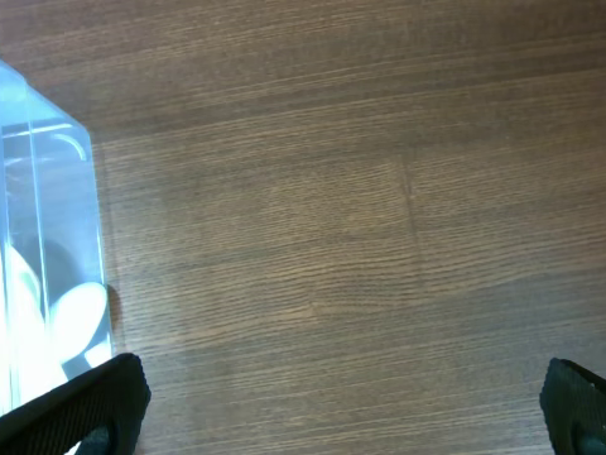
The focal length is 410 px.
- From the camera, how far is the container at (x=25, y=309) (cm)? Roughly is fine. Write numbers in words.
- twenty-four centimetres
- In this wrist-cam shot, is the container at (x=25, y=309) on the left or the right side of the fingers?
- left
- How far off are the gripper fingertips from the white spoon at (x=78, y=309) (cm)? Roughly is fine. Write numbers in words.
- twenty-three centimetres
